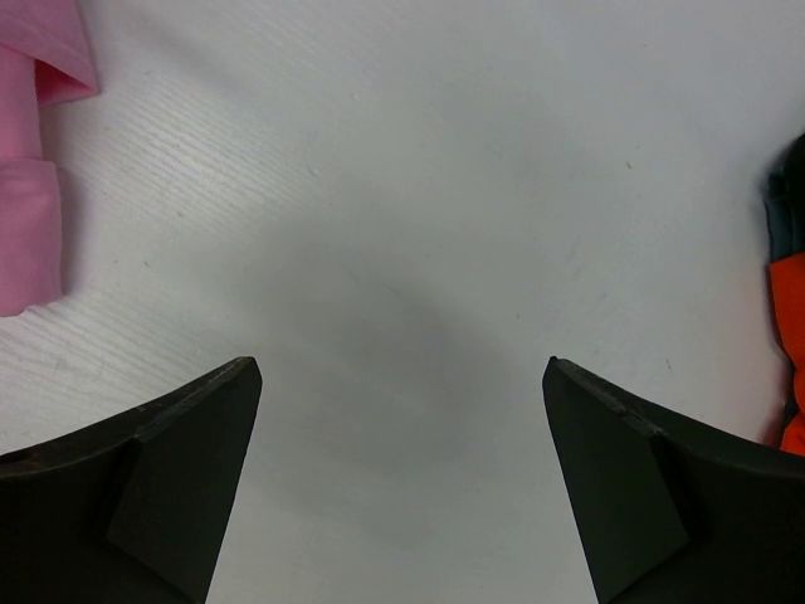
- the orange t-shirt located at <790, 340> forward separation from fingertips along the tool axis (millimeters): 98
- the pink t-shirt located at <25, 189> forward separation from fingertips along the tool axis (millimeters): 62
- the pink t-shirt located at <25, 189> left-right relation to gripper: left
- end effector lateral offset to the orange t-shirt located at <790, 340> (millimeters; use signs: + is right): +240
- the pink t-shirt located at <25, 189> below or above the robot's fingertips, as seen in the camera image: above
